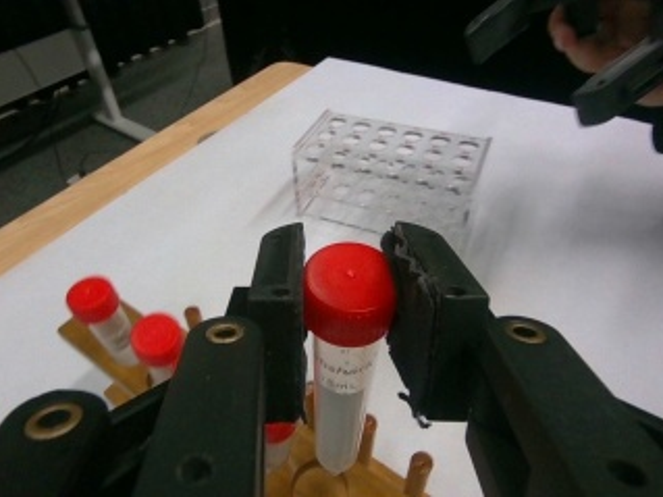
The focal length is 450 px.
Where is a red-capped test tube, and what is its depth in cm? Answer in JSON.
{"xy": [92, 296], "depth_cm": 20.1}
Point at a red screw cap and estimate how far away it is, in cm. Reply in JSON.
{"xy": [350, 283], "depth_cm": 8.3}
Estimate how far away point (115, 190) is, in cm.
52.1
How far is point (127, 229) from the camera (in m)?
0.438
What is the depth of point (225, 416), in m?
0.054
